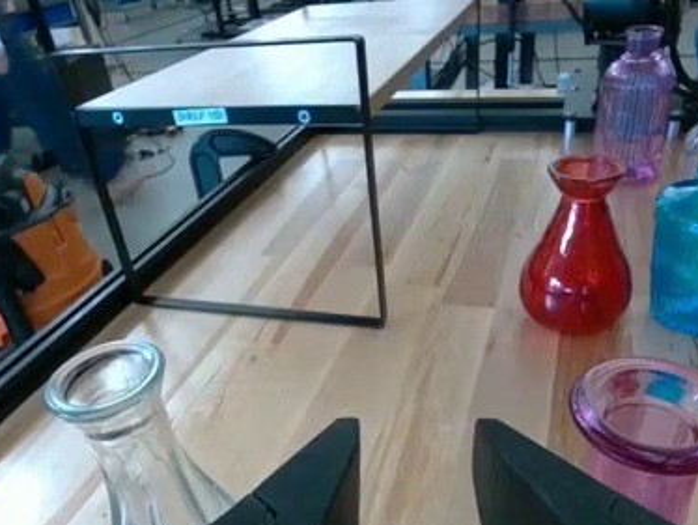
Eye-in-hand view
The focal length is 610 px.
Seen from the wrist camera, if a straight sideways move brings the gripper against the red vase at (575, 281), which side of the red vase, left or right, gets touched?
Answer: Left
Would turning the camera right reduce the error in centring the red vase?
Answer: Yes
